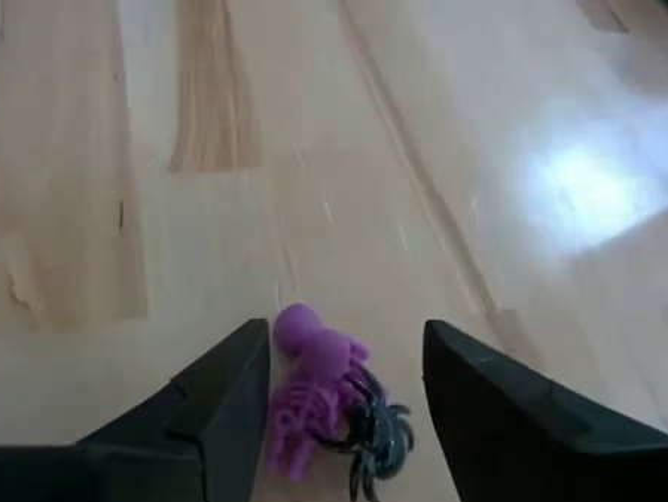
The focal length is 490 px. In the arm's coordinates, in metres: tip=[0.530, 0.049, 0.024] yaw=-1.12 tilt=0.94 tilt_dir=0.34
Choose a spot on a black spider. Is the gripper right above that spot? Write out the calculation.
Black spider: pixel (378, 441)
Going straight down, the gripper lands at: (345, 363)
Gap right in the image ≈ 0.009 m
Gap up in the image ≈ -0.016 m
Image right, in the arm's axes = (cos(yaw), sin(yaw)) = (cos(-1.12), sin(-1.12)) = (0.436, -0.900)
Image up, in the arm's axes = (-sin(yaw), cos(yaw)) = (0.900, 0.436)
Move = gap right * image right + gap up * image up = 0.009 * (0.436, -0.900) + (-0.016) * (0.900, 0.436) = (-0.010, -0.015) m
Target = tip + move = (0.530, 0.049) + (-0.010, -0.015) = (0.520, 0.034) m
Length of the move = sqrt((-0.010)^2 + (-0.015)^2) = 0.018 m
Lined up (within 0.02 m)? 0.018 < 0.02, so yes
